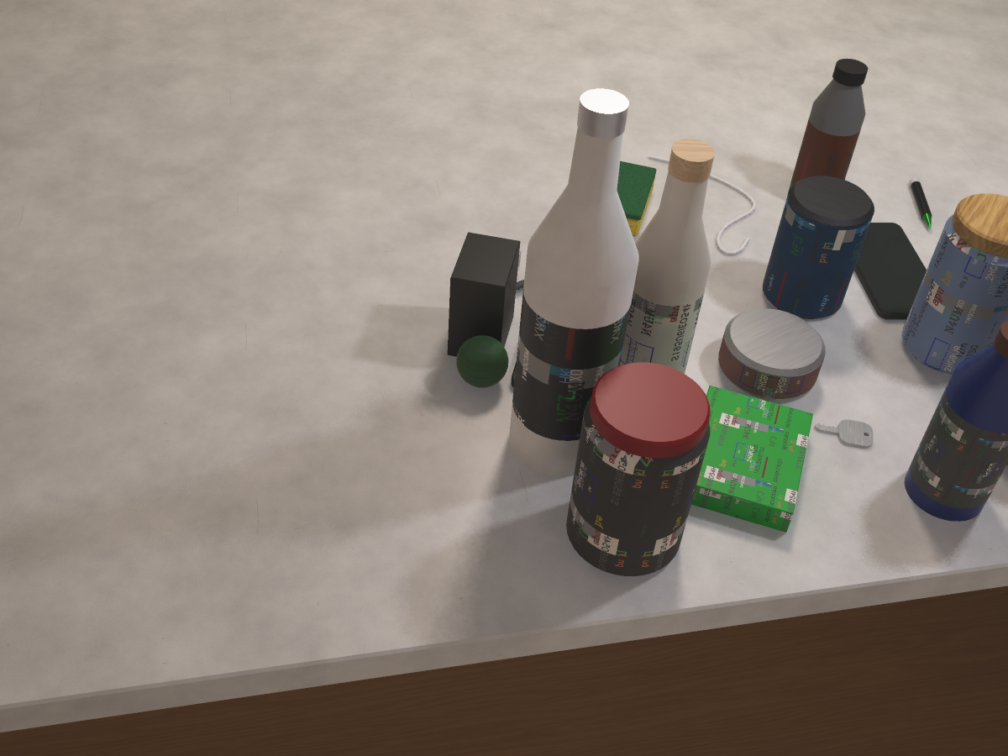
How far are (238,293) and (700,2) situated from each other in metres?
0.815

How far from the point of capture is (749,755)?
1.445 meters

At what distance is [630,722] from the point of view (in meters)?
1.468

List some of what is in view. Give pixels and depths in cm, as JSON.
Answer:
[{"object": "can", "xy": [771, 354], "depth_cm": 93.2}]

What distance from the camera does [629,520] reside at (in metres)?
0.752

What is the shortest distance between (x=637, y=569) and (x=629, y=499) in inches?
2.97

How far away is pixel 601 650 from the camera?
1.545 metres

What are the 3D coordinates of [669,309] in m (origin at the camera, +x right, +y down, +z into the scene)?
(0.124, -0.051, 0.844)

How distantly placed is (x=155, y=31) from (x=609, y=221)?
83.8cm

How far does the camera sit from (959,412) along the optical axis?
0.799m

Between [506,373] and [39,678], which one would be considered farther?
[506,373]

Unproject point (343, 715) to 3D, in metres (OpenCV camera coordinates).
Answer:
(-0.206, 0.434, 1.450)

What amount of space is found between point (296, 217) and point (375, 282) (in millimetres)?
125

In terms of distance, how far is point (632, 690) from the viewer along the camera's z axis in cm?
150.2

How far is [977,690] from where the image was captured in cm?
153.7

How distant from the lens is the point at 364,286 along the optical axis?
3.334ft

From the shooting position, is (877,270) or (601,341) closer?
(601,341)

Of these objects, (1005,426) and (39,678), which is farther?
(1005,426)
